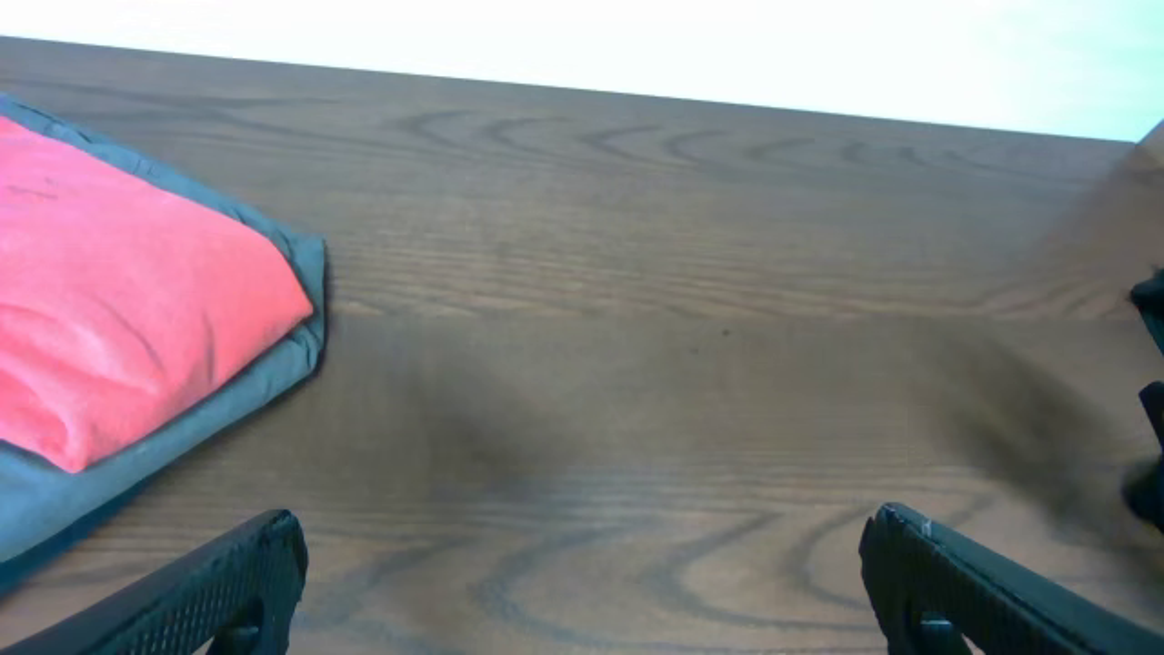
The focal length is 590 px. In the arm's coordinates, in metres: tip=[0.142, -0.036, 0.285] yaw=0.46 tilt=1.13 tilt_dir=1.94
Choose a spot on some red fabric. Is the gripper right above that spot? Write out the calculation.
Red fabric: at (151, 293)
Spot straight below the gripper: below the image
Gap right in the image: about -0.200 m
Gap up in the image: about 0.171 m
Image right, in the arm's axes = (cos(yaw), sin(yaw)) = (cos(0.46), sin(0.46)) = (0.896, 0.444)
Image up, in the arm's axes = (-sin(yaw), cos(yaw)) = (-0.444, 0.896)
Move = gap right * image right + gap up * image up = -0.200 * (0.896, 0.444) + 0.171 * (-0.444, 0.896) = (-0.255, 0.064) m
New position = tip + move = (0.142, -0.036) + (-0.255, 0.064) = (-0.113, 0.028) m
Length of the move = sqrt((-0.255)^2 + 0.064^2) = 0.263 m
Lined up (within 0.02 m)? 0.263 >= 0.02, so no
